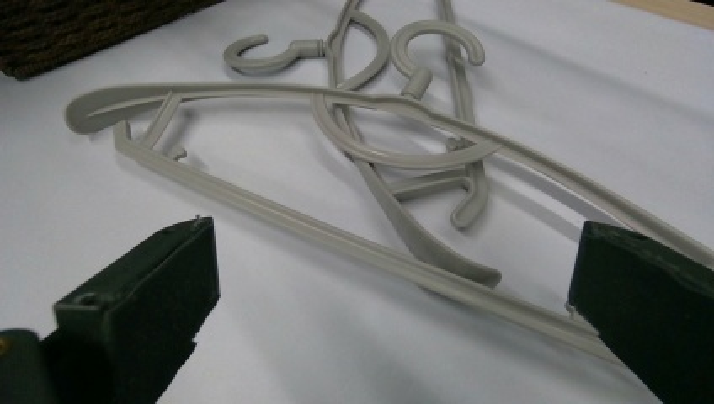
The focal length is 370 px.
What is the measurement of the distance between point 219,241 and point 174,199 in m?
0.047

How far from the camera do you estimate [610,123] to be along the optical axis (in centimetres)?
24.1

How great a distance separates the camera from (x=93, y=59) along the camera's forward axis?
1.048 feet

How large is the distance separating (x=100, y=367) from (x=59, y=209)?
0.228 m

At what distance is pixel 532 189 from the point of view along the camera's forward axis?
0.696ft

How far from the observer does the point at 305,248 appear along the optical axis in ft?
0.646

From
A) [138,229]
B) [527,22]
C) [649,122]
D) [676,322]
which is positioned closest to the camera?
[676,322]

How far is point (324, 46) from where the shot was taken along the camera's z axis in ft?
0.992

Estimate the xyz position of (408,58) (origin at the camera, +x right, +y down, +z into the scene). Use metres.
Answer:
(0.039, -0.108, 0.274)

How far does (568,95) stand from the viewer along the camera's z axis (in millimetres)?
260

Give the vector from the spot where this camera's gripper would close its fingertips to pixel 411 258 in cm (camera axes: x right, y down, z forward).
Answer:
(1.9, 2.2, 7.4)

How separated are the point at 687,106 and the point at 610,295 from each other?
0.254m

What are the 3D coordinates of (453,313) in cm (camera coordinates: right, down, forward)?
(4.6, 5.3, 17.1)

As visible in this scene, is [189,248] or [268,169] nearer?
[189,248]

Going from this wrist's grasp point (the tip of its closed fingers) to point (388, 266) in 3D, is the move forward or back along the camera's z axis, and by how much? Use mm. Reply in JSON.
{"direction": "forward", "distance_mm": 74}

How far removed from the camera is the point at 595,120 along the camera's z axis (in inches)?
9.58

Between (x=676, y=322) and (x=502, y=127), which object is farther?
(x=502, y=127)

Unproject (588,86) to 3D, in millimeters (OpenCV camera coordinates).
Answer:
(169, -84, 265)

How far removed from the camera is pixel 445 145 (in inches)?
9.31

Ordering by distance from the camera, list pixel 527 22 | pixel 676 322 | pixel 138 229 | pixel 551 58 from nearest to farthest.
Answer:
pixel 676 322 → pixel 138 229 → pixel 551 58 → pixel 527 22

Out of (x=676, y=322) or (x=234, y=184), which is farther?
(x=234, y=184)

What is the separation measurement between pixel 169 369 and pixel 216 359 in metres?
0.114

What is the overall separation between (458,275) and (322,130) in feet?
0.419

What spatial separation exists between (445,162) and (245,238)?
0.394ft

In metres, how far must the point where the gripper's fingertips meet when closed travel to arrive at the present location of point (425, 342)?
0.080

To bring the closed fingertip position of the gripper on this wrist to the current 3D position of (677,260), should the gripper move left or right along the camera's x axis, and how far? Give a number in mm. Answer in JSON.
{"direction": "right", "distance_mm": 51}

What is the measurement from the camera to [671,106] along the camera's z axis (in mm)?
247
